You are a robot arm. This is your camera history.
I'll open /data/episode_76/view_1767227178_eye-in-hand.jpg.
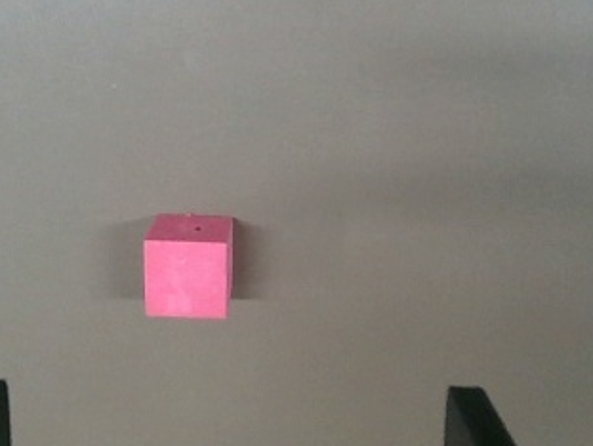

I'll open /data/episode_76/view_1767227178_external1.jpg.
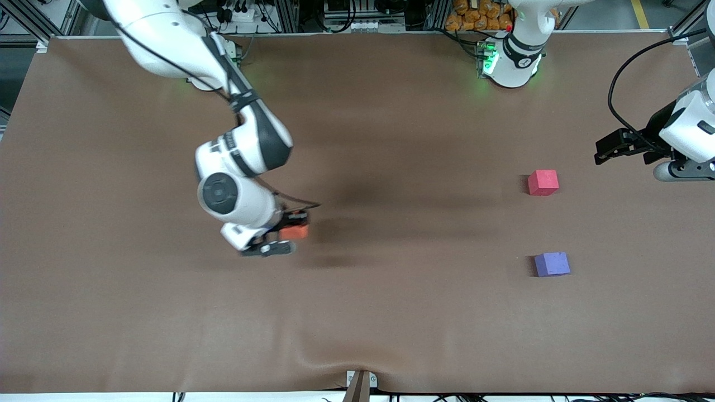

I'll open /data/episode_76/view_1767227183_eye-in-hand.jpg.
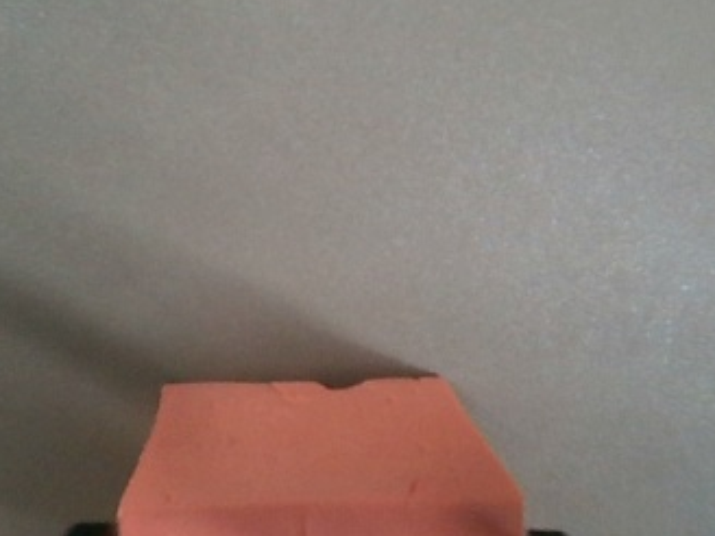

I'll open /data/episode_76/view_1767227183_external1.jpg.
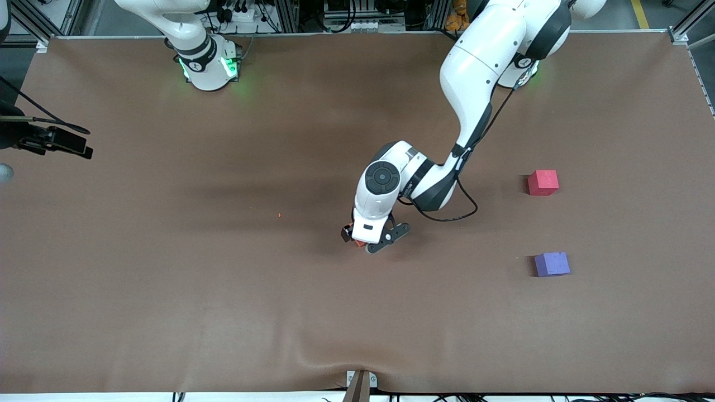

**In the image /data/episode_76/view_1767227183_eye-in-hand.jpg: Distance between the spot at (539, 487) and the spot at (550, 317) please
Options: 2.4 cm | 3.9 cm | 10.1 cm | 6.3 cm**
3.9 cm

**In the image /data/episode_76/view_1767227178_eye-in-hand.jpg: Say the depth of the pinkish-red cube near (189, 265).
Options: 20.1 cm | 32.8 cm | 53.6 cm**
53.6 cm

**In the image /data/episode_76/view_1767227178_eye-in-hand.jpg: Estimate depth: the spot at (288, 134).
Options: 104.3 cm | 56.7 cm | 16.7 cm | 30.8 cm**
56.7 cm

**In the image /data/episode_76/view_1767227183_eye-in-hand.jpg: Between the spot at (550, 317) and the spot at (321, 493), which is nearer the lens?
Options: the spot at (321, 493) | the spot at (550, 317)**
the spot at (321, 493)

